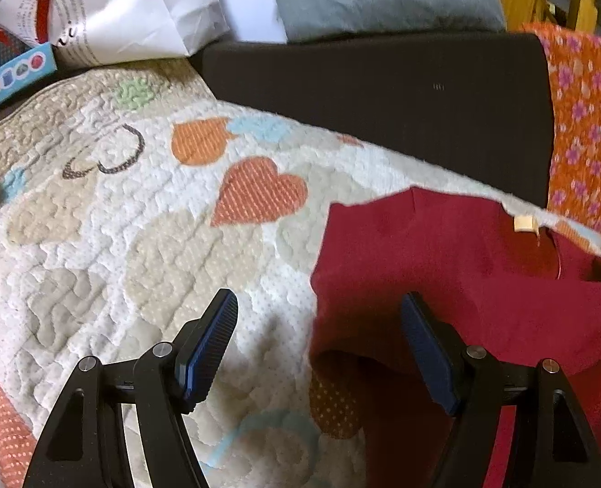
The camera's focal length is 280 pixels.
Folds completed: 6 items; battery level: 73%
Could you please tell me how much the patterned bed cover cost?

I can't tell that from the photo.

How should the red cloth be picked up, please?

Pinch a fold gently and lift slowly.

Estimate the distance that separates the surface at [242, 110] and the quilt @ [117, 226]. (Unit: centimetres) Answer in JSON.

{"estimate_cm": 25.4}

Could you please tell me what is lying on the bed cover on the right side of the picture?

It is a piece of dark red fabric, which looks like a garment.

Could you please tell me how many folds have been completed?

6 items.

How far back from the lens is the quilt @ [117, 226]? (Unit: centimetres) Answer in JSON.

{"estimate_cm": 19.5}

